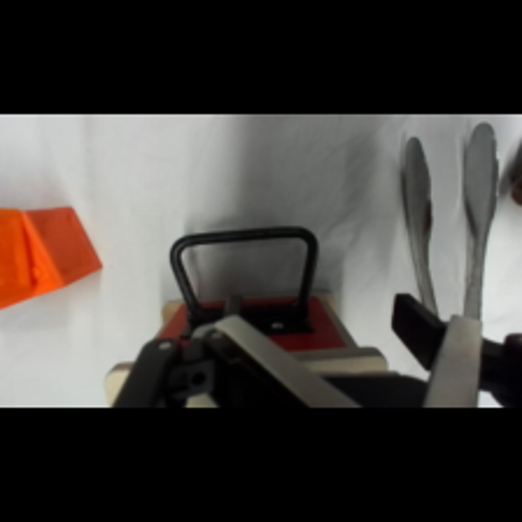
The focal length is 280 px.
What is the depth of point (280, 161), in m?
0.231
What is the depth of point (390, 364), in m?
0.280
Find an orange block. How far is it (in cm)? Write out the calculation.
Location: (40, 250)
Endpoints: (48, 211), (51, 290)
Size in the image = √((51 - 48)² + (290 - 211)²) = 79 px
Physical size ≈ 5.8 cm
Distance from the camera = focal length × physical size / size in the image = 280 × 5.8 / 79 = 20.6 cm
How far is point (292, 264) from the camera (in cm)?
25.1
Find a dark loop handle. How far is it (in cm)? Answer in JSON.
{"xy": [196, 313], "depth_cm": 19.7}
